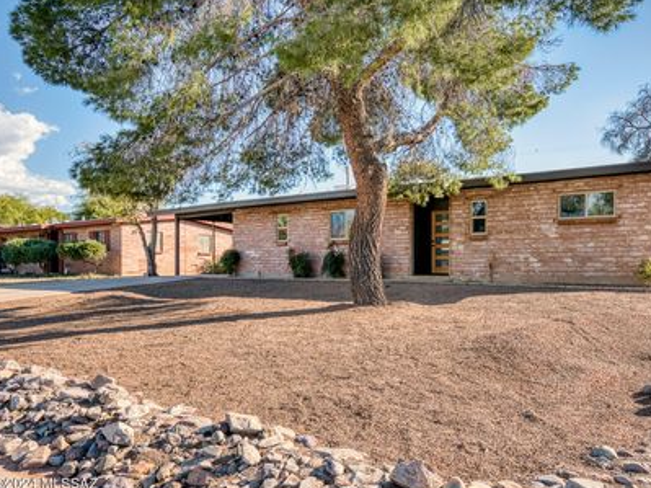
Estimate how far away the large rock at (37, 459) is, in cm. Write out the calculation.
Edges: (19, 468), (50, 448)
Physical span ~ 21.0 cm
Span in the image = sqrt((50 - 19)**2 + (468 - 448)**2) = 37 px
Focal length ~ 440 px
Distance = focal length * physical span / span in the image = 440 * 21.0 / 37 = 249.7 cm
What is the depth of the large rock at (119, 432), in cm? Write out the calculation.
Edges: (100, 433), (134, 433)
Physical span ~ 20.1 cm
Span in the image = 134 - 100 = 34 px
Distance = focal length * physical span / span in the image = 440 * 20.1 / 34 = 260.1 cm
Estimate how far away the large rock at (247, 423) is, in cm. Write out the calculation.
Edges: (224, 421), (264, 426)
Physical span ~ 23.4 cm
Span in the image = sqrt((264 - 224)**2 + (426 - 421)**2) = 40 px
Distance = focal length * physical span / span in the image = 440 * 23.4 / 40 = 257.4 cm
